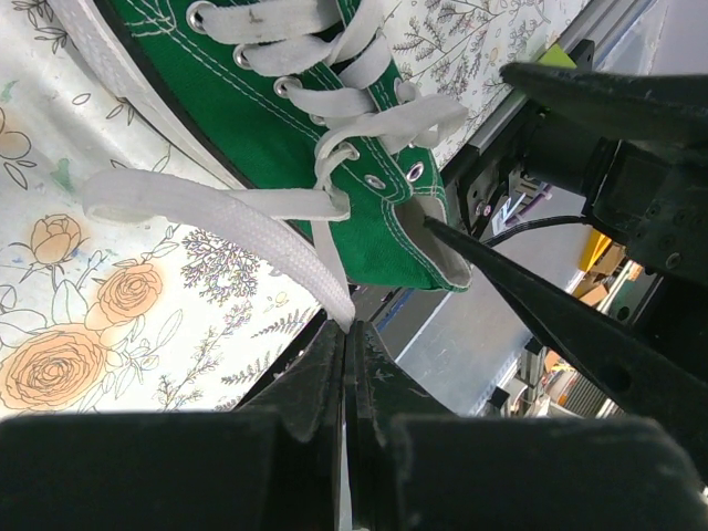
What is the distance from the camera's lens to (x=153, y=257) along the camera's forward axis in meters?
0.201

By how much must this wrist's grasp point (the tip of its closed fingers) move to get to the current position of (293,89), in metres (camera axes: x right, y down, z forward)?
(-0.019, -0.077, 0.005)

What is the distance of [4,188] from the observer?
150 mm

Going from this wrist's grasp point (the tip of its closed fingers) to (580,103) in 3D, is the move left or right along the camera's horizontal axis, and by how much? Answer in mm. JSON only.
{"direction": "right", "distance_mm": 74}

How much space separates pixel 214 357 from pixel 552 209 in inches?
17.95

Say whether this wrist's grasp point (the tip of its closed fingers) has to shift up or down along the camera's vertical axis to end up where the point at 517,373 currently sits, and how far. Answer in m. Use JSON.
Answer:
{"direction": "down", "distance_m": 0.175}

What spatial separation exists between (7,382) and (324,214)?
0.135 metres

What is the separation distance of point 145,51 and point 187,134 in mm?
36

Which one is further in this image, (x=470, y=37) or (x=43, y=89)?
(x=470, y=37)

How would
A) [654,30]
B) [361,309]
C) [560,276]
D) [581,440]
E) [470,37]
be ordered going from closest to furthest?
[581,440], [470,37], [361,309], [654,30], [560,276]

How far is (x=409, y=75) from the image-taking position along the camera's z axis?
27.2cm

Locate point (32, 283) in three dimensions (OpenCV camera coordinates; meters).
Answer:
(-0.115, 0.007, 0.169)

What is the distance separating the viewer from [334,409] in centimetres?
7.9

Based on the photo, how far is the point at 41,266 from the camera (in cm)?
16.9

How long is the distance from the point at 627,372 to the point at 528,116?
300 mm

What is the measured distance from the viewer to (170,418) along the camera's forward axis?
0.033 metres

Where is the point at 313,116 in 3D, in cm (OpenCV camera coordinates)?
(-1.4, -5.2, 16.8)

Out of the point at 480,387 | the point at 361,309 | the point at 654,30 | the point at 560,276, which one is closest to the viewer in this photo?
the point at 361,309

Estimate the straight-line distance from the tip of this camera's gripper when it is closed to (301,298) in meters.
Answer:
0.143

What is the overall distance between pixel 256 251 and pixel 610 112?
11.9cm

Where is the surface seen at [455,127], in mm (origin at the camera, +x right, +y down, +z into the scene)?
(35, -48, 165)

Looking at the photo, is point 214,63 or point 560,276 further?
point 560,276

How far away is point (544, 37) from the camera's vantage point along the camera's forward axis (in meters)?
0.370

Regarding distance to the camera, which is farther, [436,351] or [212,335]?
[436,351]

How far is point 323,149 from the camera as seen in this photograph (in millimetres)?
168

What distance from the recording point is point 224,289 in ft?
0.783

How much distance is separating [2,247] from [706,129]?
218mm
